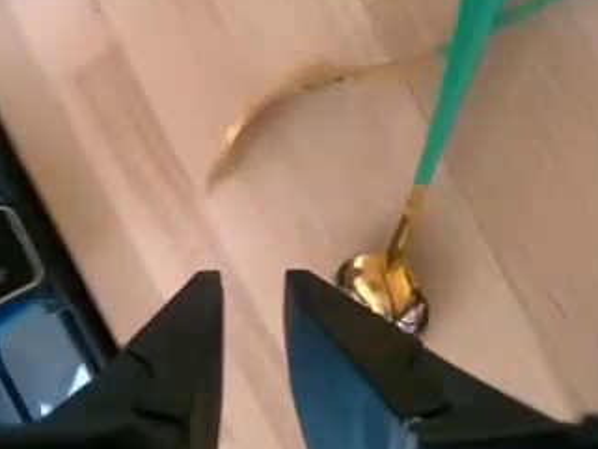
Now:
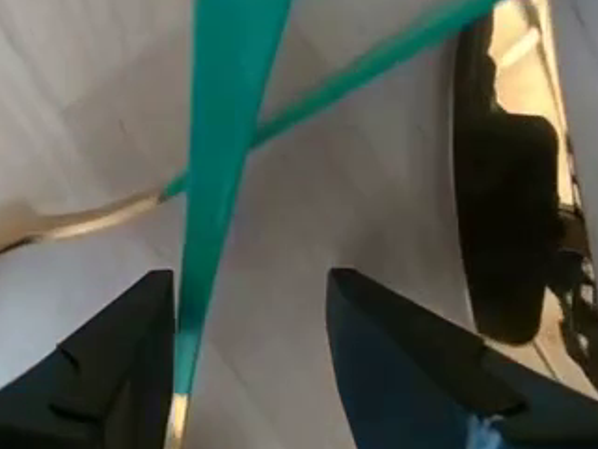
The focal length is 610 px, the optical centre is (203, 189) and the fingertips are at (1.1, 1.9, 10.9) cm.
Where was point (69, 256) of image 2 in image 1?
[354, 95]
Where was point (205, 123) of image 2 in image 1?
[465, 10]
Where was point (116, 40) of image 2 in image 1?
out of view
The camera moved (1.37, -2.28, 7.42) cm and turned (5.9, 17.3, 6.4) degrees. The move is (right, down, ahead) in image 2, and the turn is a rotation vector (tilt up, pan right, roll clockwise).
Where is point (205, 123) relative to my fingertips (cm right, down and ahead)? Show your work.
Match in image 1: (465, 10)
Lens distortion: small
With the camera's turn undone = (465, 10) rotated by (-5.9, -17.3, -6.4) degrees = (247, 71)
Disparity in y = 71 - 123 = -52 px
Pixels from centre = 71 - 189 = -118 px
Depth = (focal length × move down - pixels from centre × move ahead) / disparity = (610 × (-2.28) - (-118) × 7.42) / (-52) = (-1390.8 - (-875.56)) / (-52) = -515.24 / (-52) = 9.9 cm
Right of the camera = (x - centre x) × depth / focal length = (205 - 203) × 9.9 / 610 = 0.0 cm
Down from the camera = (y - centre y) × depth / focal length = (123 - 189) × 9.9 / 610 = -1.1 cm
From the fingertips = (right, down, depth) - fingertips = (0.0, -1.1, 9.9) - (1.1, 1.9, 10.9) = (-1.1, -3.0, -1.0) cm
Between the fingers? no
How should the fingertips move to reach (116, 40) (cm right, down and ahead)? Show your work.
Match in image 1: out of view, so can't triangulate
Depth ≈ 10.9 cm
Right of the camera = (x - centre x) × depth / focal length = (116 - 203) × 10.9 / 610 = -1.6 cm
Down from the camera = (y - centre y) × depth / focal length = (40 - 189) × 10.9 / 610 = -2.7 cm
From the fingertips = (right, down, depth) - fingertips = (-1.6, -2.7, 10.9) - (1.1, 1.9, 10.9) = (-2.7, -4.6, 0.0) cm
Between the fingers? no
